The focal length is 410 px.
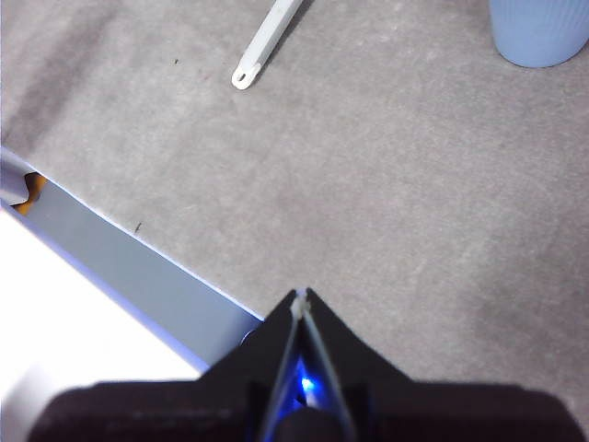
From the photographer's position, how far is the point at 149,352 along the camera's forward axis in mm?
306

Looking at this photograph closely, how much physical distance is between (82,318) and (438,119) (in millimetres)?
312

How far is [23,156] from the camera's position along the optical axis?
42.1cm

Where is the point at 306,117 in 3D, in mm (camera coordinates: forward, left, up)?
(316, -4, 78)

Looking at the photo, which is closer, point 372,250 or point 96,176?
point 372,250

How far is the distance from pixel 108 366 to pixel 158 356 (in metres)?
0.046

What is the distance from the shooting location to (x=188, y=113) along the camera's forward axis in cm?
35.9

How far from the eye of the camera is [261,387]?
0.068 metres

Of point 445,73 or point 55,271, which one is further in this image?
point 55,271

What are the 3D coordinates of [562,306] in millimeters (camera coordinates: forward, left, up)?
(224, -140, -47)

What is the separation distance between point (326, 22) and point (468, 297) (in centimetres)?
23.7

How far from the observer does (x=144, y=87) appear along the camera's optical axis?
0.388 metres

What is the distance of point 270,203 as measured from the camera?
0.305 m

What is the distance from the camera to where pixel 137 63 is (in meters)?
0.400

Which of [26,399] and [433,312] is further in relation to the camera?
[26,399]

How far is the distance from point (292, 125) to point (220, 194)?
7.7cm

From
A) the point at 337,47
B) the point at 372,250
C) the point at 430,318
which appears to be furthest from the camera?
the point at 337,47

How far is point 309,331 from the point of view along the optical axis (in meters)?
0.098

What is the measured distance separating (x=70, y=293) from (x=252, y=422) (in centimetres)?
34.8

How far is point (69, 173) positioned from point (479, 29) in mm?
365

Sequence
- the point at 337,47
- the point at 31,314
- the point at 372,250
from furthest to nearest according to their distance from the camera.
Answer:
the point at 31,314
the point at 337,47
the point at 372,250

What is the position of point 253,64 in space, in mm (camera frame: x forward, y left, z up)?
(345, 40, 129)

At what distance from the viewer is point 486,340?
0.232 m
